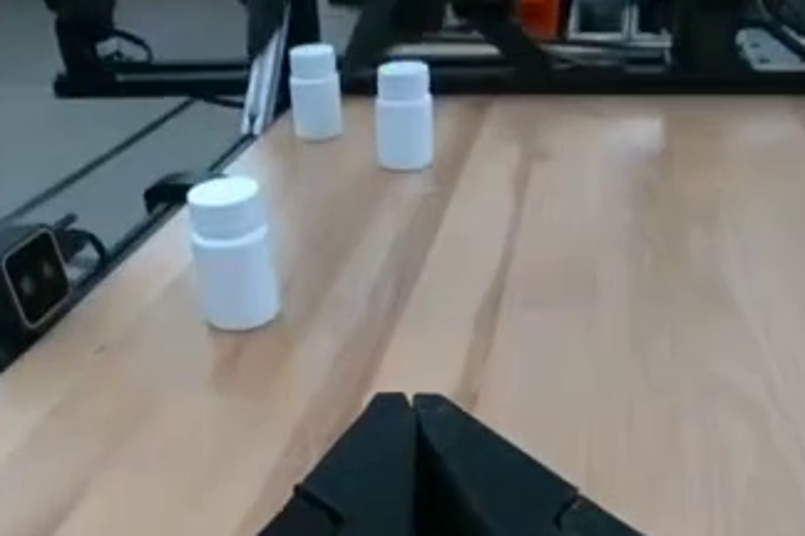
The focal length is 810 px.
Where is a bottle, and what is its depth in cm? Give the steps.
Pixel: (237, 279)
Edge pixels: (220, 178), (245, 327)
Size in the image = √((245 - 220)² + (327 - 178)²) = 151 px
True size ≈ 7.7 cm
Depth = focal length · true size / size in the image = 810 · 7.7 / 151 = 41.3 cm
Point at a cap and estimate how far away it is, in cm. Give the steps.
Pixel: (227, 199)
Edge pixels: (189, 215), (262, 201)
Size in the image = √((262 - 189)² + (215 - 201)²) = 74 px
True size ≈ 3.6 cm
Depth = focal length · true size / size in the image = 810 · 3.6 / 74 = 39.4 cm
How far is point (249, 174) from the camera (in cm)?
61.1
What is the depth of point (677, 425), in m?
0.321
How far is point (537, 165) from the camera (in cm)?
57.3
